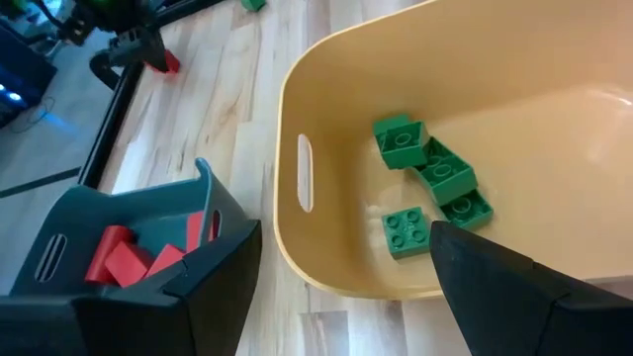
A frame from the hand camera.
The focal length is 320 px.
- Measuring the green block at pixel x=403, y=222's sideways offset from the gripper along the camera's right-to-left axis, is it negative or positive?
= negative
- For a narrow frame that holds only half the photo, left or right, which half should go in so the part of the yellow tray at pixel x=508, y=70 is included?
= right
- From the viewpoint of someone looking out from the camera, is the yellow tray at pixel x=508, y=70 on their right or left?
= right
